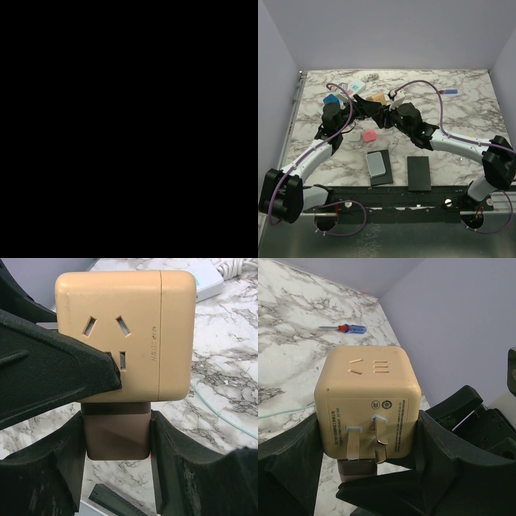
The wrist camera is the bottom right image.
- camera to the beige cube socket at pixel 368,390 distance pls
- Estimated at 10.8 centimeters.
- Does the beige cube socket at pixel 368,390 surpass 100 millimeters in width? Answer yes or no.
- No
